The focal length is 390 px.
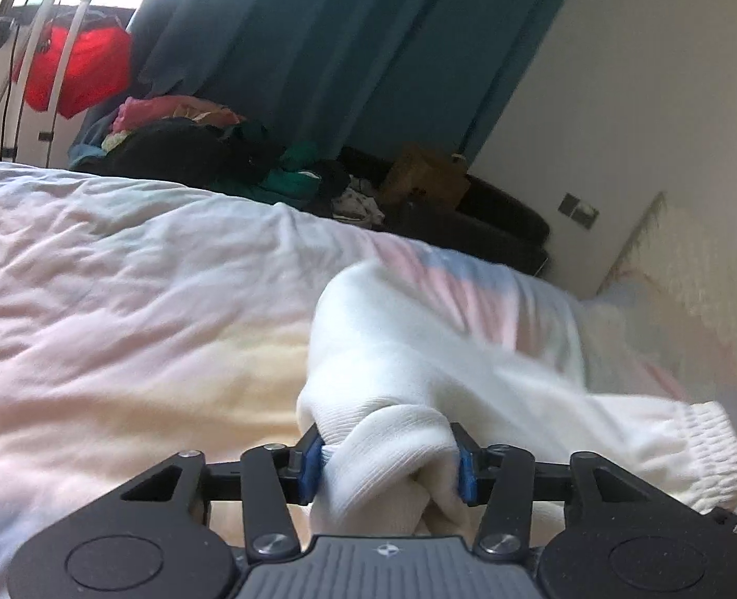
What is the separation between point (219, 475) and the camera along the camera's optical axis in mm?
88

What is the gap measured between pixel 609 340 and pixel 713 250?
61.6cm

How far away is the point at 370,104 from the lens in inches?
55.15

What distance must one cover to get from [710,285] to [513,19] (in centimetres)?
138.6

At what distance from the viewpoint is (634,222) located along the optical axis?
3.479 ft

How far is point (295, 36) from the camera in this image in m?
1.140

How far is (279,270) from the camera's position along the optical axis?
0.332 metres

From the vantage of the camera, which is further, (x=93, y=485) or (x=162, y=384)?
(x=162, y=384)

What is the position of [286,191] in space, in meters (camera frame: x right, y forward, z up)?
(-0.197, 0.900, 0.260)

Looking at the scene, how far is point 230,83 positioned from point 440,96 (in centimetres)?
84.8

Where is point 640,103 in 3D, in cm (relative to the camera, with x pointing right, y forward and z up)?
(96.4, 104.0, 74.7)

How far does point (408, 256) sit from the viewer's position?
1.609 ft

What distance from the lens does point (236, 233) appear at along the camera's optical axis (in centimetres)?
34.8

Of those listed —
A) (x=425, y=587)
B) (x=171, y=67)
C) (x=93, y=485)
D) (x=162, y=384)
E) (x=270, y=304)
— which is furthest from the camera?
(x=171, y=67)

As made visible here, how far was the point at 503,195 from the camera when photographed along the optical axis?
1.477 metres

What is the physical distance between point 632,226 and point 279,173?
109.1cm

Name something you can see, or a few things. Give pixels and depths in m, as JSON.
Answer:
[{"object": "bed", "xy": [125, 298], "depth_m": 0.225}]

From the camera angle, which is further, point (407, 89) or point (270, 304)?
point (407, 89)
